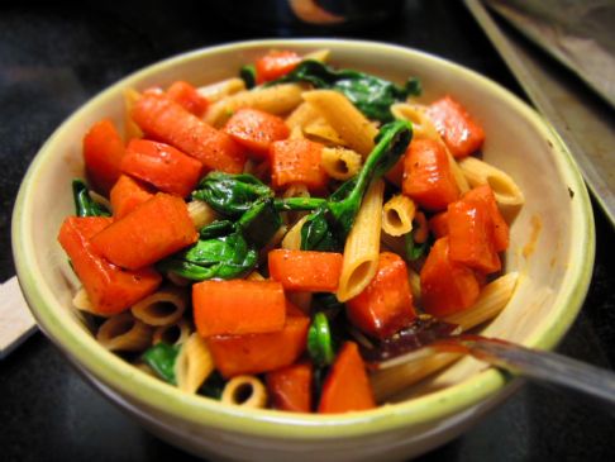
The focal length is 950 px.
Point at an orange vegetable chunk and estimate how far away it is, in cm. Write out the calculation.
Pixel: (187, 133)
Edge pixels: (136, 103), (242, 165)
Apparent span = sqrt((242 - 136)^2 + (165 - 103)^2) = 123 px
Physical span: about 4.3 cm
Distance = focal length * physical span / apparent span = 950 * 4.3 / 123 = 33.2 cm
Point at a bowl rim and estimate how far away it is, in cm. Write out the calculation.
Pixel: (270, 418)
Edge pixels: (32, 306), (589, 271)
Apparent span = sqrt((589 - 32)^2 + (306 - 271)^2) = 558 px
Physical span: about 14.8 cm
Distance = focal length * physical span / apparent span = 950 * 14.8 / 558 = 25.2 cm
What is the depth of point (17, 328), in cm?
33.8
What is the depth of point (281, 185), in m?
0.32
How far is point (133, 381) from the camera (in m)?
0.25
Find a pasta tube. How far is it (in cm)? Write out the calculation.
Pixel: (362, 244)
Edge pixels: (348, 299), (378, 180)
Apparent span = sqrt((378 - 348)^2 + (299 - 180)^2) = 123 px
Physical span: about 3.8 cm
Distance = focal length * physical span / apparent span = 950 * 3.8 / 123 = 29.3 cm
